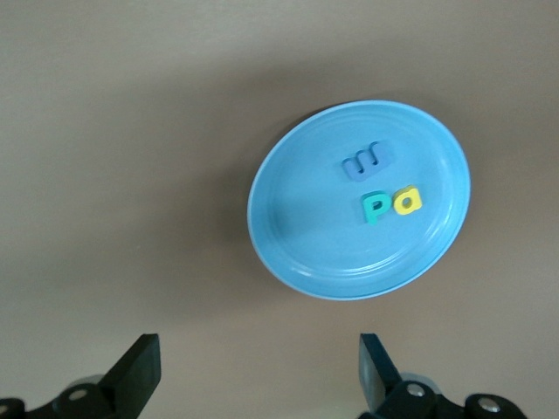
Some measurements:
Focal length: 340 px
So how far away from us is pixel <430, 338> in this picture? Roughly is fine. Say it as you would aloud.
forty-one centimetres
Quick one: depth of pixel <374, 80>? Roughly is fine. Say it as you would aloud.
twenty-seven centimetres
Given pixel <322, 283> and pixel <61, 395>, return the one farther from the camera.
pixel <322, 283>
